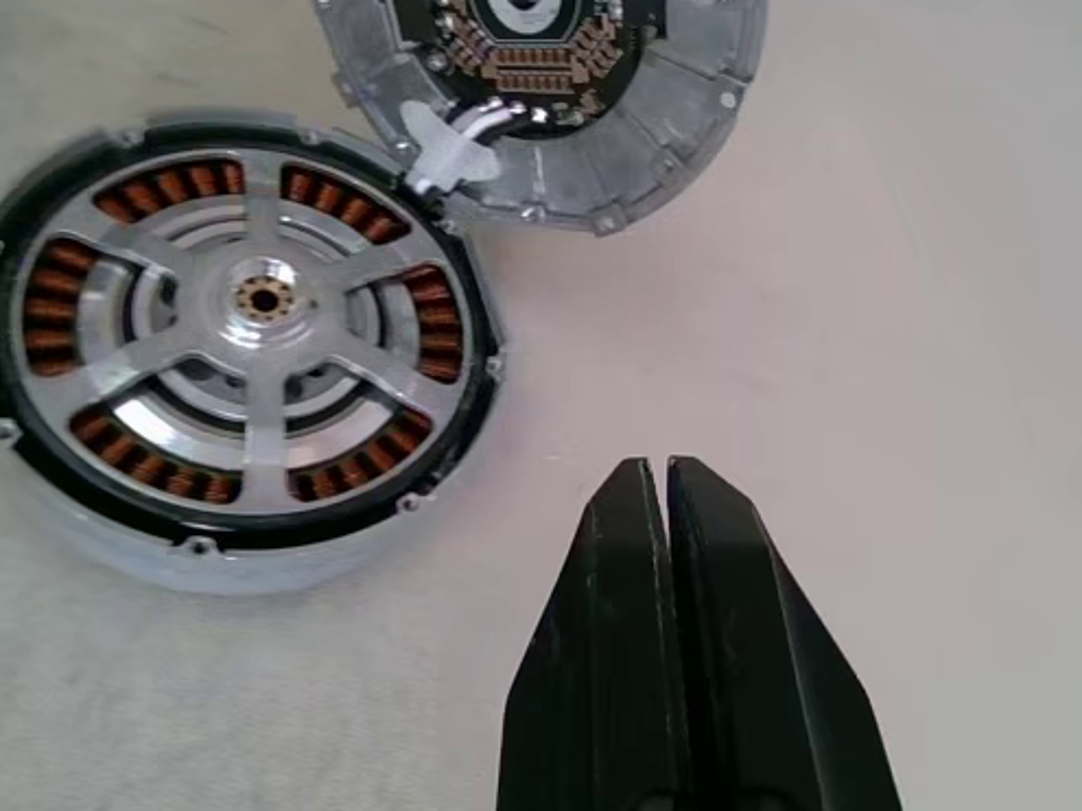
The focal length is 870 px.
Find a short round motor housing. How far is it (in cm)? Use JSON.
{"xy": [239, 342], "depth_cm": 14.5}
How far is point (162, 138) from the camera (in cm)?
15.9
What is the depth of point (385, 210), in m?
0.173
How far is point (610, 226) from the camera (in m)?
0.162
